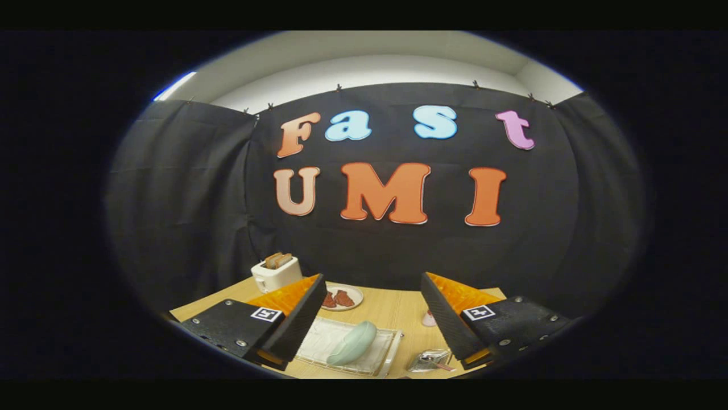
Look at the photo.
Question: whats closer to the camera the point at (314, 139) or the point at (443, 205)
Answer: the point at (443, 205)

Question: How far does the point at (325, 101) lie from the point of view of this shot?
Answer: 67.3 cm

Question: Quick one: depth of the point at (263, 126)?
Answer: 80.5 cm

